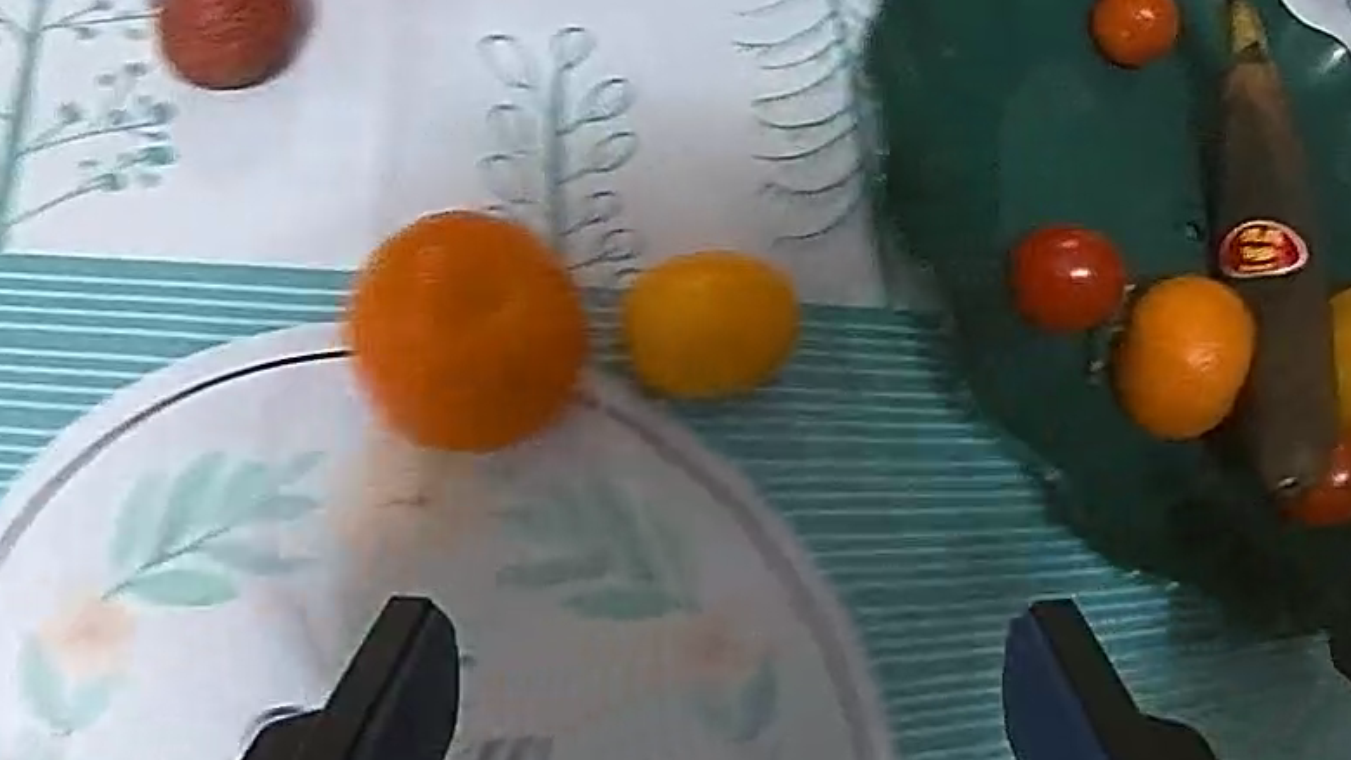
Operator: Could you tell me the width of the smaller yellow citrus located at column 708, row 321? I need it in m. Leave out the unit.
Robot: 0.035
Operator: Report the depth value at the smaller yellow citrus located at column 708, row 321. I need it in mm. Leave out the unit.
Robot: 209
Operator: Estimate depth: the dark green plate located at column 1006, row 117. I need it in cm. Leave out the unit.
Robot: 28.8
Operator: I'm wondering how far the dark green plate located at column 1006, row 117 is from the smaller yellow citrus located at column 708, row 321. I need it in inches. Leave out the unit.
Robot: 5.1
